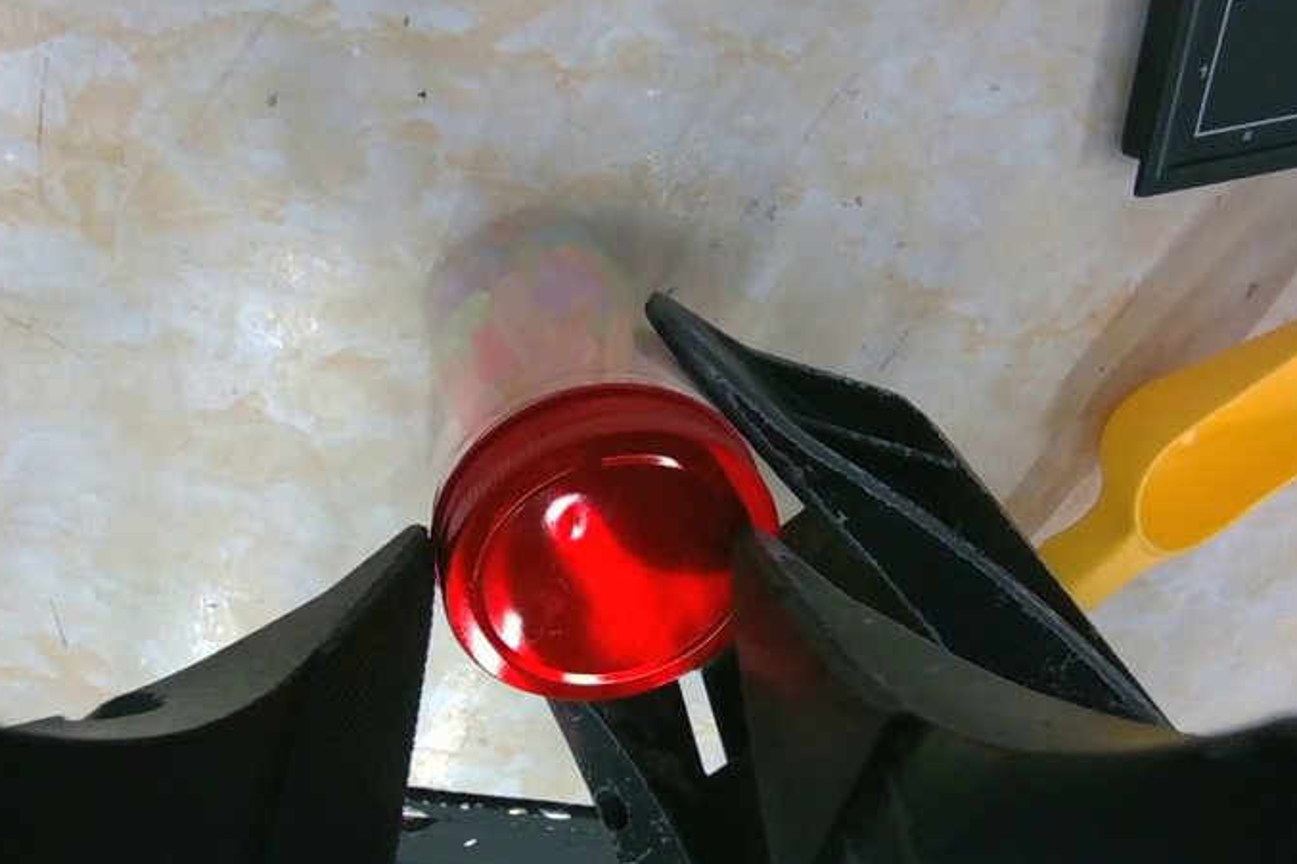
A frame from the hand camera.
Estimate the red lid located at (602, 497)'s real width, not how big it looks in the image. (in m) roughly 0.059 meters
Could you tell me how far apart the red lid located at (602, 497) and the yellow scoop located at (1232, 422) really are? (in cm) roughly 26.3 centimeters
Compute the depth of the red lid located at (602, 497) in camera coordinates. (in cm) roughly 13.8 centimeters
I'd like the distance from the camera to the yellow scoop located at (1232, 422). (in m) roughly 0.282 meters
